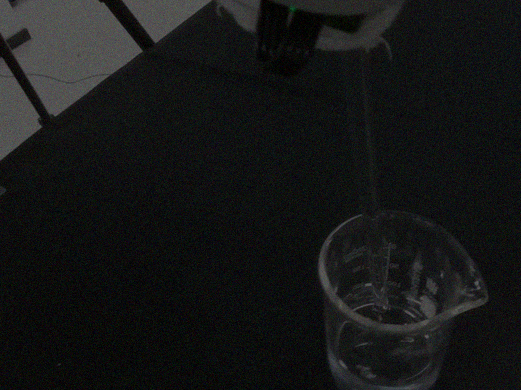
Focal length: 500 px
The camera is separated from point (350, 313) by 8 inches.
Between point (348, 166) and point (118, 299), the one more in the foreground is point (118, 299).
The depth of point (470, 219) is 14 inches.
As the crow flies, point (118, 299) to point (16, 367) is 3 inches.
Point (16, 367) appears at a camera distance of 13 inches.
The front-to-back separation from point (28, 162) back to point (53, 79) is 61 inches.
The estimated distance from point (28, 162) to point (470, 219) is 15 inches.
